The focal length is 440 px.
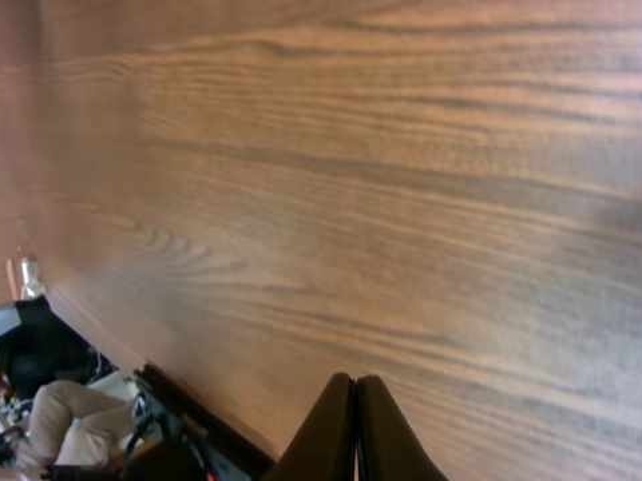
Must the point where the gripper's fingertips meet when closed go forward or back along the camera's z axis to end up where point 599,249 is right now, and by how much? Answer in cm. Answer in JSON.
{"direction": "forward", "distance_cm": 7.4}

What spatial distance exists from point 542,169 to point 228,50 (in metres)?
0.215

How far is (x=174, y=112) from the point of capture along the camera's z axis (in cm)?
35.8

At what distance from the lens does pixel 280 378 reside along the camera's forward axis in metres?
0.365

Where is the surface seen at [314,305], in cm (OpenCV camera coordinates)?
(-0.4, 4.5, 30.5)

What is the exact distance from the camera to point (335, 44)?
0.230 m

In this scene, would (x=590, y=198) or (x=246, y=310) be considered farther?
(x=246, y=310)

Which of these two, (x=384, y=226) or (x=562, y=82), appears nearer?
(x=562, y=82)

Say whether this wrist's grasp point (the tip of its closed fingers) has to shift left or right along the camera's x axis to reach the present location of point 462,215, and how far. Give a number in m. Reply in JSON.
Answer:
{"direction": "right", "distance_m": 0.062}

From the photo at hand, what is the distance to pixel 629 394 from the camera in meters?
0.176

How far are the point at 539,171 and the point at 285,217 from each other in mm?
170

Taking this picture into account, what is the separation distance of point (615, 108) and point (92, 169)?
51.4 centimetres

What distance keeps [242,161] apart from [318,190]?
7.5 cm

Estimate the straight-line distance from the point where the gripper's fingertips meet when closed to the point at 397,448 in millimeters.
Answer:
35

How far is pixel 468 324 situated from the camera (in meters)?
0.222

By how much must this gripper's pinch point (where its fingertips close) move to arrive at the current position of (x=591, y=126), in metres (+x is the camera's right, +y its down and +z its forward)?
(0.097, -0.079, 0.064)

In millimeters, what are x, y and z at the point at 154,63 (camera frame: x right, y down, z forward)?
(-133, -143, 358)

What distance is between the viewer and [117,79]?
0.411 metres

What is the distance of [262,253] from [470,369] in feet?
0.561

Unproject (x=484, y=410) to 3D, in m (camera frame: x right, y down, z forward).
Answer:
(0.090, 0.093, 0.231)

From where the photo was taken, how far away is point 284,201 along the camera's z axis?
0.296 metres

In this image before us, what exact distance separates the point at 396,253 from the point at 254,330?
0.576 ft

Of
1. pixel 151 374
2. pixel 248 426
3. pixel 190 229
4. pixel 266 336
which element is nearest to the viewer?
pixel 266 336

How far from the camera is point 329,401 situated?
77 mm

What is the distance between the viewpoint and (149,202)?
0.436m

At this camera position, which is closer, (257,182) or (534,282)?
(534,282)

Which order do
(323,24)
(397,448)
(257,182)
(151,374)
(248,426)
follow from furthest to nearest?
1. (151,374)
2. (248,426)
3. (257,182)
4. (323,24)
5. (397,448)
